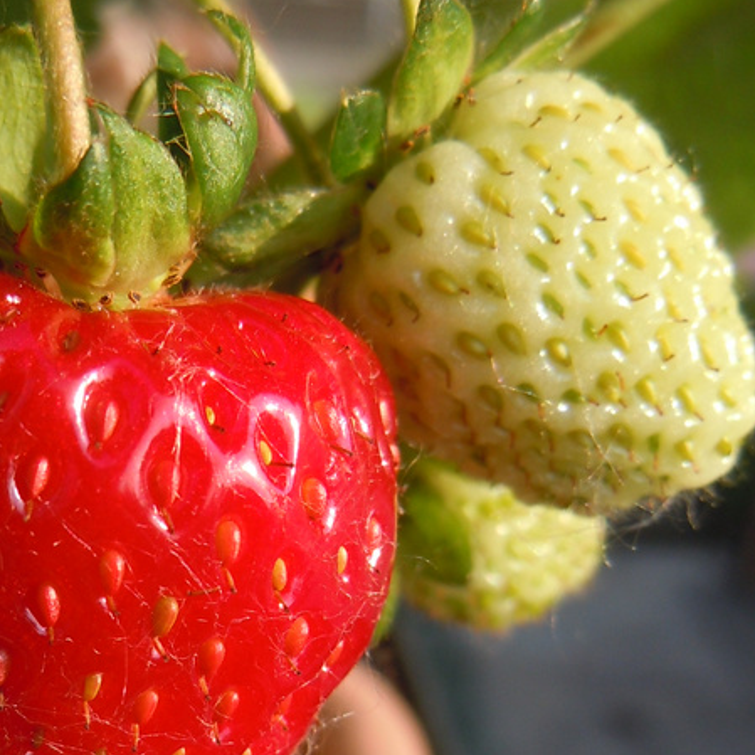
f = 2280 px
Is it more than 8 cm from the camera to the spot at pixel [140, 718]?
yep
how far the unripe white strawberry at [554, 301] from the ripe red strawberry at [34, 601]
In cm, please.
3.0 cm
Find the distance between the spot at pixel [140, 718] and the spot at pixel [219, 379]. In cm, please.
1.6 cm
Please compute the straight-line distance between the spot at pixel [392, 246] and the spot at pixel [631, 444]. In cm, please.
1.6 cm
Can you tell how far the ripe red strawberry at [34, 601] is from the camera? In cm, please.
10.5 cm
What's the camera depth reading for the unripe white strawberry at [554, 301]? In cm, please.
11.3 cm
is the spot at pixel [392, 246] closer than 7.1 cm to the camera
nope
